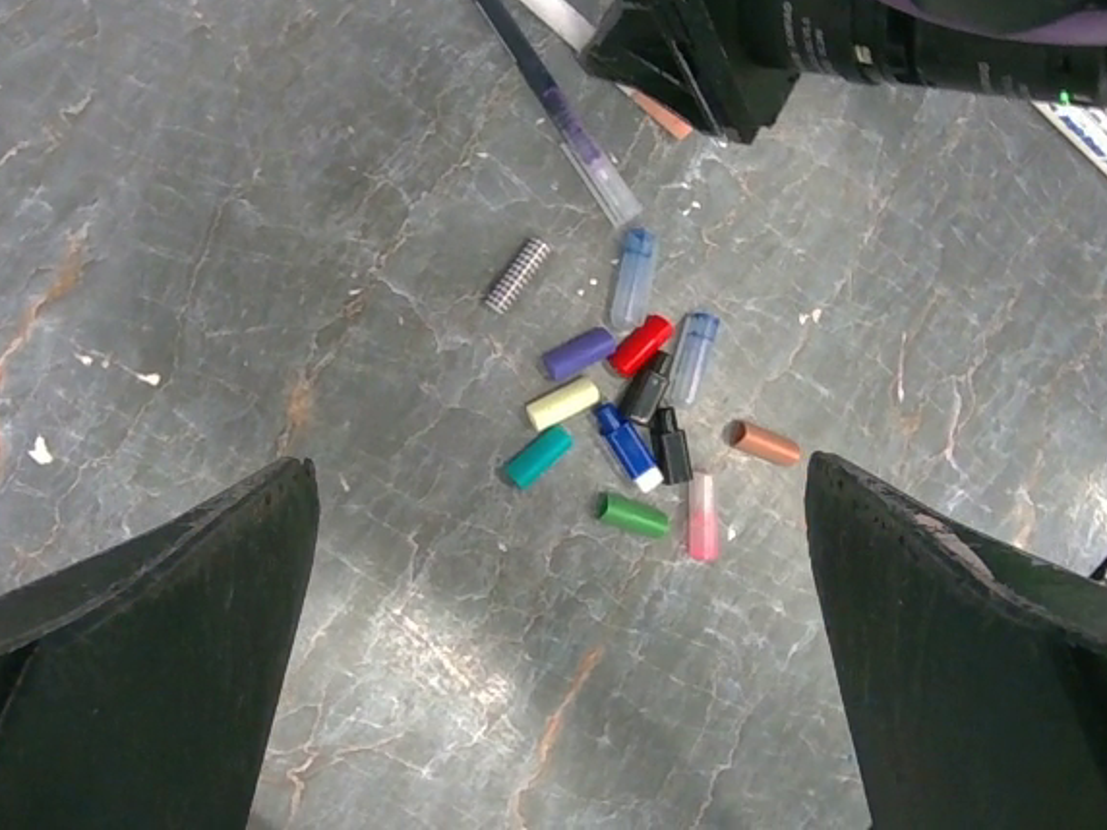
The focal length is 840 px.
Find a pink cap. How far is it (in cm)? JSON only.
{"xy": [701, 511], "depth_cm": 37.4}
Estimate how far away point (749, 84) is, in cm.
27.9
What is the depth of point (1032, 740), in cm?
7.6
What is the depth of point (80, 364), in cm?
32.0
